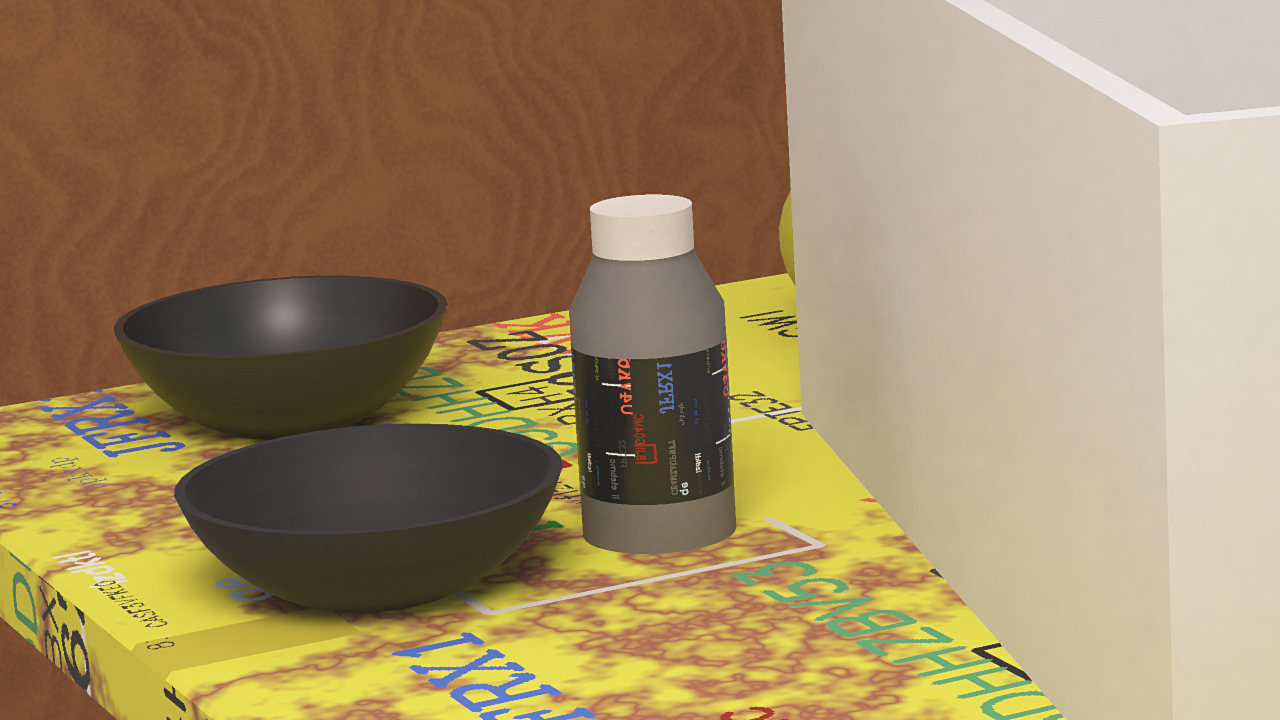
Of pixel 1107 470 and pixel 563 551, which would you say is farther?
pixel 563 551

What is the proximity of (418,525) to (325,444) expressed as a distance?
0.11m

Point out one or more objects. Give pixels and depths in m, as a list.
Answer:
- bottle [651,384]: 1.132 m

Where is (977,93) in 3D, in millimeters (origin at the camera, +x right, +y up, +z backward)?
(88, 69, -1015)

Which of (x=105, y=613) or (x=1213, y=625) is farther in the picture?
(x=105, y=613)

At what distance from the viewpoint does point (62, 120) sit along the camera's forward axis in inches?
62.32

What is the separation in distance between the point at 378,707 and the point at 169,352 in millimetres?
269

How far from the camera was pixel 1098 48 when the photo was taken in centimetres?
126.4

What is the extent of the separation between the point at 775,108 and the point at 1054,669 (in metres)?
0.76

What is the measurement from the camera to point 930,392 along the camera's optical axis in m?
1.10

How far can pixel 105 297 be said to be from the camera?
160.6cm

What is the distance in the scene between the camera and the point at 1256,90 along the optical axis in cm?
127.7

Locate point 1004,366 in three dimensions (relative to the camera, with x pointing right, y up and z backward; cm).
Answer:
(9.5, -0.2, -101.6)

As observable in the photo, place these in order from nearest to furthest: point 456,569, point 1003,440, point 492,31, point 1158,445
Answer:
point 1158,445 → point 1003,440 → point 456,569 → point 492,31

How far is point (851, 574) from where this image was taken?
111.6 centimetres

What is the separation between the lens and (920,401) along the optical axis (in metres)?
1.11

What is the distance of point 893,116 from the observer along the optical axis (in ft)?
3.65

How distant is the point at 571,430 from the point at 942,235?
245 millimetres
